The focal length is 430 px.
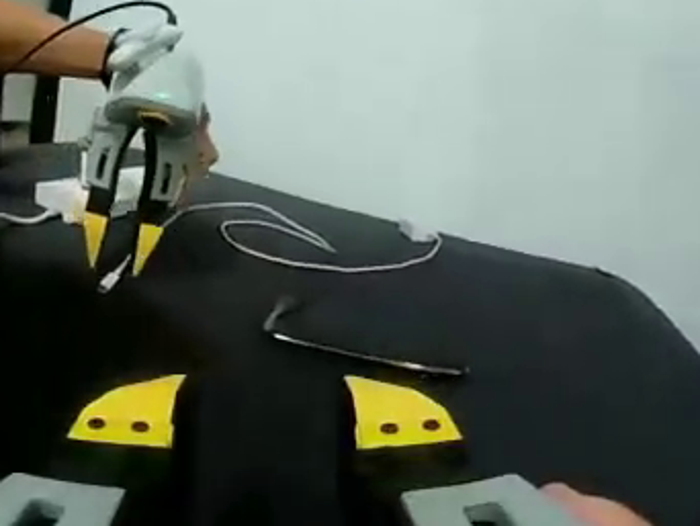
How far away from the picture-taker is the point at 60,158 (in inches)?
26.12

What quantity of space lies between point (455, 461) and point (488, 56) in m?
0.73

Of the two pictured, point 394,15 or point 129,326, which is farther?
point 394,15

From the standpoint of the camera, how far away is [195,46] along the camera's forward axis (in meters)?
0.77

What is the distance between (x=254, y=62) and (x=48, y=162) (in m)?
0.44

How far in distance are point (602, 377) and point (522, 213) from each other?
420 mm

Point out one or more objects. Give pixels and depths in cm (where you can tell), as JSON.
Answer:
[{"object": "white strip", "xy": [74, 197]}, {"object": "phone", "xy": [361, 351], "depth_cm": 34.0}, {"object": "cable", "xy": [301, 230]}, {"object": "desk", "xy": [541, 322], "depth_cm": 46.4}]

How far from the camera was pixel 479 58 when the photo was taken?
0.66 metres

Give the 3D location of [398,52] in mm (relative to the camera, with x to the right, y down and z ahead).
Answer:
(95, -361, 690)

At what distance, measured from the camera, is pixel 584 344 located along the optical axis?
42.1 centimetres

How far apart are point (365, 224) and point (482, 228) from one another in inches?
8.37

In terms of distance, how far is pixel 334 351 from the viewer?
329 mm

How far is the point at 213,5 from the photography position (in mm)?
732

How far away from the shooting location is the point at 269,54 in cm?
74.2

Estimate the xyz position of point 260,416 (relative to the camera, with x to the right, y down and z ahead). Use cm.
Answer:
(-4.9, 9.3, 24.4)

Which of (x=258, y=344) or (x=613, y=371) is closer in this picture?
(x=258, y=344)

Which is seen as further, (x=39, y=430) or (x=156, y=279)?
(x=156, y=279)

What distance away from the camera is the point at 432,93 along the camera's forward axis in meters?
0.70
